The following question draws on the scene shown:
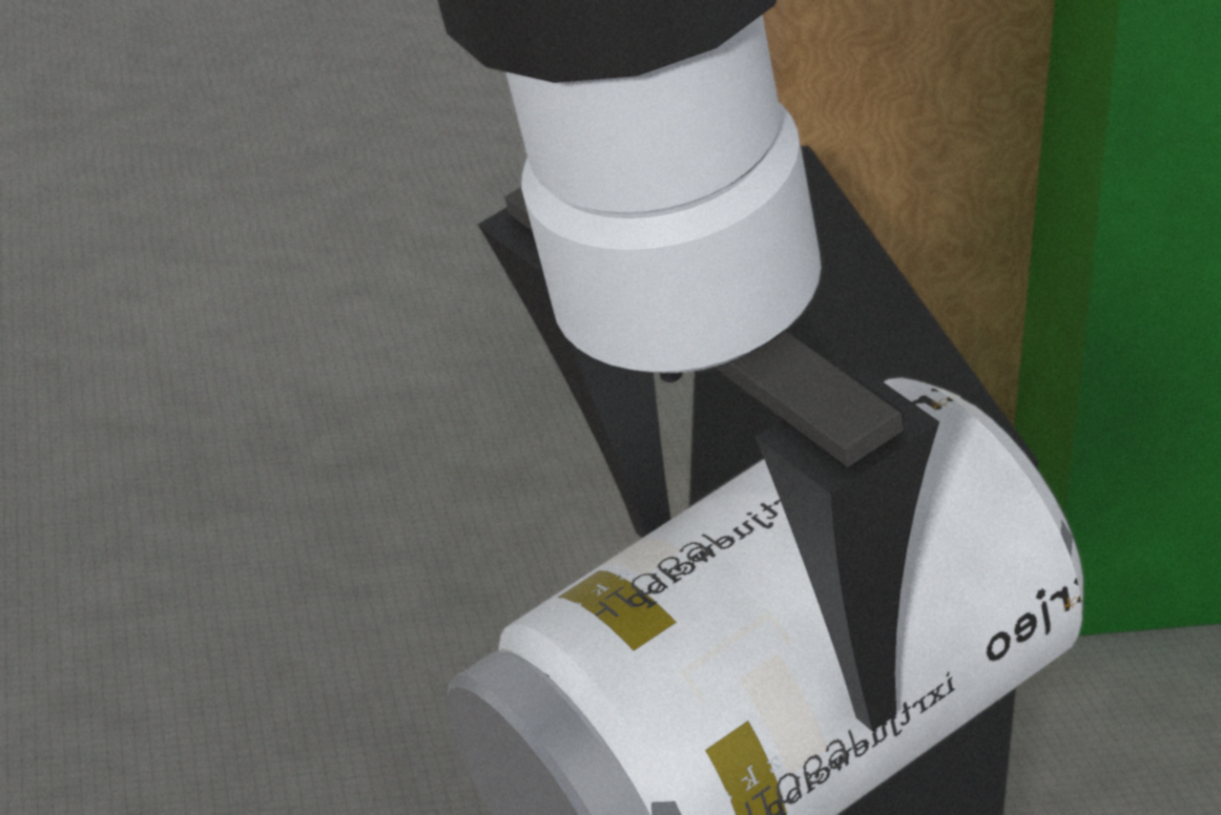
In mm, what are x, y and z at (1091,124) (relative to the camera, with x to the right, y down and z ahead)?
(461, -271, 2716)

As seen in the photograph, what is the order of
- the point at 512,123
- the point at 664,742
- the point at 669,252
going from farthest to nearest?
the point at 512,123 > the point at 664,742 > the point at 669,252

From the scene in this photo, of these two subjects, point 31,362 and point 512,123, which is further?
point 512,123

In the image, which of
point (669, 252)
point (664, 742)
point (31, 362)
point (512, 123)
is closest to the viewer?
point (669, 252)

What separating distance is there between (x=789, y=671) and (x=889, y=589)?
1.64 inches

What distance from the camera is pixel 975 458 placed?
687 mm

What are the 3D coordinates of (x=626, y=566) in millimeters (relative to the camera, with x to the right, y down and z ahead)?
(4, 38, 682)

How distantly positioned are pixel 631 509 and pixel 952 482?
8.5 cm

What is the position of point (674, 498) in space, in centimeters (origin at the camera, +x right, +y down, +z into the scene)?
(7.2, 10.2, 318.6)

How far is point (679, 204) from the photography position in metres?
0.578

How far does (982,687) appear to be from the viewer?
2.268ft

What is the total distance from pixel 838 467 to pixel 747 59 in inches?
3.39

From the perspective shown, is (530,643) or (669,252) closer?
(669,252)

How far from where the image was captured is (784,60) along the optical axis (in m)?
2.766

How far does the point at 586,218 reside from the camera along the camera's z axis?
58.6cm

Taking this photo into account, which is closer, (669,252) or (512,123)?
(669,252)

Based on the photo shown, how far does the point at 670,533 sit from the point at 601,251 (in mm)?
123

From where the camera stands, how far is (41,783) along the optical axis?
2646 millimetres

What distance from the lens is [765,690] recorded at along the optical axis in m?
0.658

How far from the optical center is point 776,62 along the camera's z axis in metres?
2.792

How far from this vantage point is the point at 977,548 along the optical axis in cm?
68.0

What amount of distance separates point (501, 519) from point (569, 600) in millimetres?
2458

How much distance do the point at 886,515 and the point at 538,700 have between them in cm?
10.0
